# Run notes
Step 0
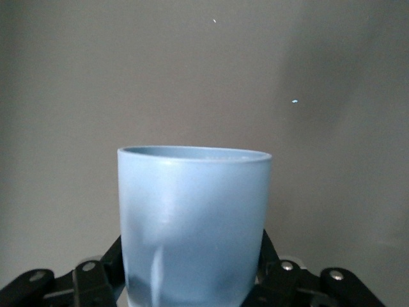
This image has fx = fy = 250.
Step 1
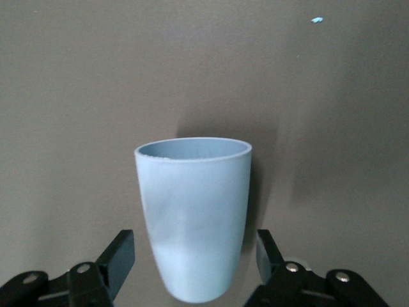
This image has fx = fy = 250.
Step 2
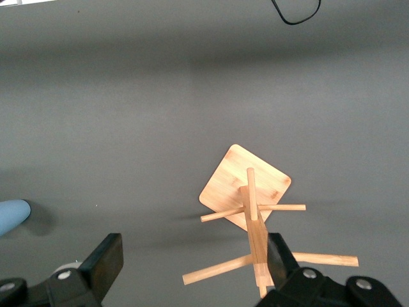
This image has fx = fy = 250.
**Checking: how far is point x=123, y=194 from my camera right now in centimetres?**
Depth: 61.5 centimeters.

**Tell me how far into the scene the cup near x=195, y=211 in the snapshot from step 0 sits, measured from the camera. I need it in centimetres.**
10.0 centimeters, roughly.

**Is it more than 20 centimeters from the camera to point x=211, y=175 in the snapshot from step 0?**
no

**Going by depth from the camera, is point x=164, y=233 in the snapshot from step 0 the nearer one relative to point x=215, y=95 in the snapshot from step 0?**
yes

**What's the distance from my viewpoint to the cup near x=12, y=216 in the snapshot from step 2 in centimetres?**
Estimated at 59.3 centimeters.

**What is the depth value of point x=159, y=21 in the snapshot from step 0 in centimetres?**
The depth is 35.8 centimeters.

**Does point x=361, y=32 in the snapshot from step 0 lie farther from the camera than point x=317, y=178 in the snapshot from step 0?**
no

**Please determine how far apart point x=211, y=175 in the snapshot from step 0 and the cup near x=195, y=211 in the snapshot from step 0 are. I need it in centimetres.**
That's roughly 1.7 centimeters.

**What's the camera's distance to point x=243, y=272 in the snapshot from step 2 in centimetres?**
60.6 centimeters, roughly.

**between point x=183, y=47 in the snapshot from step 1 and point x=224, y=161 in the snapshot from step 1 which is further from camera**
The more distant is point x=183, y=47 in the snapshot from step 1.

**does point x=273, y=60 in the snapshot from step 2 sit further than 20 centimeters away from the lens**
yes

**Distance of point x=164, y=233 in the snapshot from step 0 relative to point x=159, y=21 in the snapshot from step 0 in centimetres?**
Estimated: 34.4 centimeters.

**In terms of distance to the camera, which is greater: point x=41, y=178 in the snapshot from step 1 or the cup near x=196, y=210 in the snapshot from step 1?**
Point x=41, y=178 in the snapshot from step 1.

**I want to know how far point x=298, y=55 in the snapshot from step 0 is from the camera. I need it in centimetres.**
About 34.3 centimeters.

